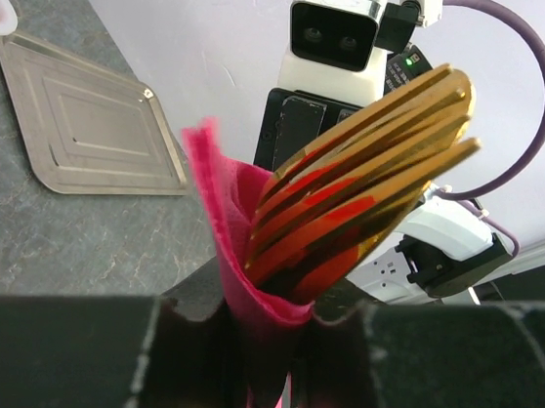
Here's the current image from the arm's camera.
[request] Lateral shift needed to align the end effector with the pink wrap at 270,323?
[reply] Around 0.1 cm to the right.
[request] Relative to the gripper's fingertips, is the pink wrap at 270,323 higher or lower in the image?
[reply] The pink wrap at 270,323 is lower in the image.
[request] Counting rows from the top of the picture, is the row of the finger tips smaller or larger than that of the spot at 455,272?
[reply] The row number is smaller for the finger tips.
